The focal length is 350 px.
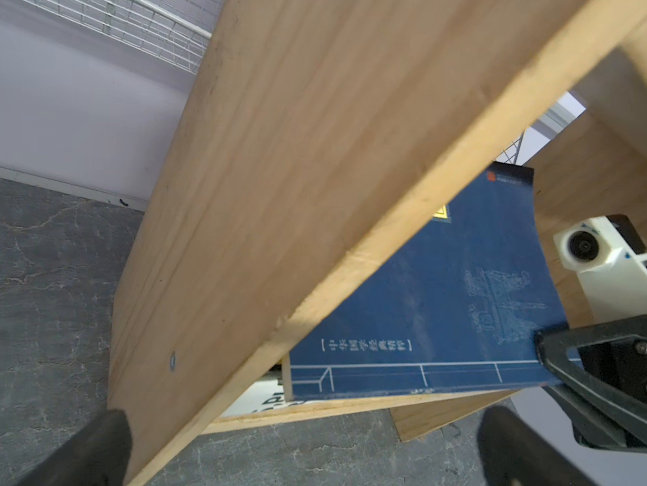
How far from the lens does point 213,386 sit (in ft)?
0.485

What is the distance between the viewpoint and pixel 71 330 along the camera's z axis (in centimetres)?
35.7

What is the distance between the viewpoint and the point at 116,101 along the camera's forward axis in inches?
16.11

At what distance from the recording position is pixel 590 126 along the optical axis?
405mm

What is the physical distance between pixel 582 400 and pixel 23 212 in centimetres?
54.6

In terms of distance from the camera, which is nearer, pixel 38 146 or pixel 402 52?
pixel 402 52

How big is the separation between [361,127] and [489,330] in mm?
151

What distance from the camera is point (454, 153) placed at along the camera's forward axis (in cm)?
7.5

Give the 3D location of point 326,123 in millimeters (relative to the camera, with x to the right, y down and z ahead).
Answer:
(0, -35, 111)

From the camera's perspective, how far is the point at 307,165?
11.6cm

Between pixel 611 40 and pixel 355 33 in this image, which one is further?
pixel 355 33

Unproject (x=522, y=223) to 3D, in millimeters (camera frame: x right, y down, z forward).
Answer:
(131, -12, 248)

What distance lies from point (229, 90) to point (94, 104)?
32.0cm

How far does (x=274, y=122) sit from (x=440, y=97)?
7.9cm

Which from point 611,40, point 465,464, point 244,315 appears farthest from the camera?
point 465,464

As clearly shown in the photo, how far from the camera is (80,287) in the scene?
0.385 metres

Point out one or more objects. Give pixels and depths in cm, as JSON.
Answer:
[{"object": "navy book", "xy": [431, 311], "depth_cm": 19.0}]

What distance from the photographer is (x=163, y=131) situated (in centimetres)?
45.5
